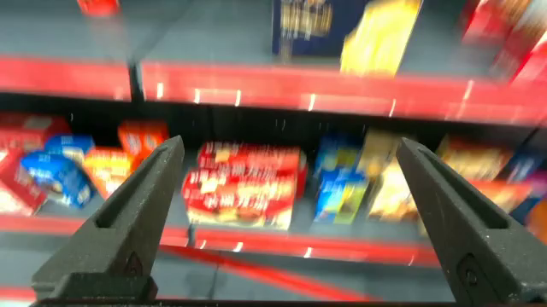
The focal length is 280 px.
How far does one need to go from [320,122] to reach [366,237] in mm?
310

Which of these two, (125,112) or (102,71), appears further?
(125,112)

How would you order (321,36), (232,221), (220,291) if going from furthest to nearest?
(220,291) > (232,221) > (321,36)

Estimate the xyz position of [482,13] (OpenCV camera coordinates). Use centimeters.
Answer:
(32.4, -22.6, 43.3)

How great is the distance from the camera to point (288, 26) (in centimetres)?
33.7

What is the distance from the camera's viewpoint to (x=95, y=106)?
30.00 inches

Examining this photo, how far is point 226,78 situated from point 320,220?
44.9 centimetres

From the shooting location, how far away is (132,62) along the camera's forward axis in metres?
0.362

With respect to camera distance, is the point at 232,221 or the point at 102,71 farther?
the point at 232,221

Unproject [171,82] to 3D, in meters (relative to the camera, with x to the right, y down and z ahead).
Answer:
(-0.134, -0.098, 0.365)

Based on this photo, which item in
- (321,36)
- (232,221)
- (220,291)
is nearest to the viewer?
(321,36)

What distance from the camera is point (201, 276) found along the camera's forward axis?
949mm

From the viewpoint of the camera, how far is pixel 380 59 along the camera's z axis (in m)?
0.353

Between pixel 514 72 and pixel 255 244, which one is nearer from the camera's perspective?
pixel 514 72

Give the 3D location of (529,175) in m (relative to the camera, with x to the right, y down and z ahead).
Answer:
(0.541, 0.037, 0.594)

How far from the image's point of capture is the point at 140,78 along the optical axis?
1.203 feet

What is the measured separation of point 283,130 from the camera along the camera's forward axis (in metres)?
0.779

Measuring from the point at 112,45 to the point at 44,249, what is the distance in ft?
3.291

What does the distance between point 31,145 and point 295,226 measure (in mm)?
638

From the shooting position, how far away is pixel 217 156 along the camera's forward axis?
0.663 meters

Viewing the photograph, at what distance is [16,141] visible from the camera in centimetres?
62.8

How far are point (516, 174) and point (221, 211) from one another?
63.3cm

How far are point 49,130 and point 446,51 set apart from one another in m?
0.829
